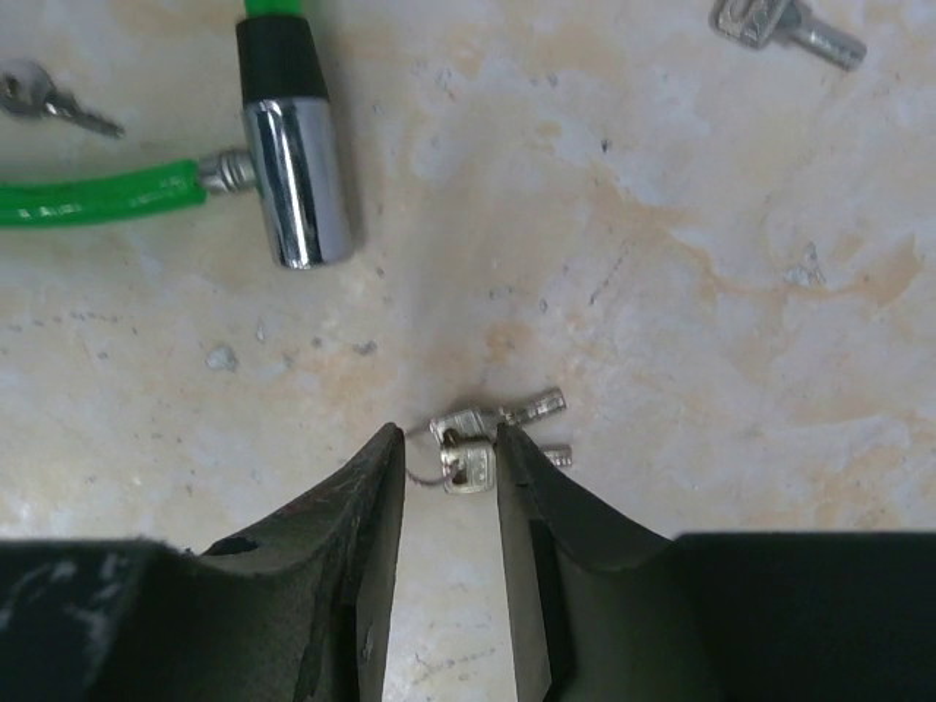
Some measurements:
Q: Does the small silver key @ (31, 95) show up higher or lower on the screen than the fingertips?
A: higher
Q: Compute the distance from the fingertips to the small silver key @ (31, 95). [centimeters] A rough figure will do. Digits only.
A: 14
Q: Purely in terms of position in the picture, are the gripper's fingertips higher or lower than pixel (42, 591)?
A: higher
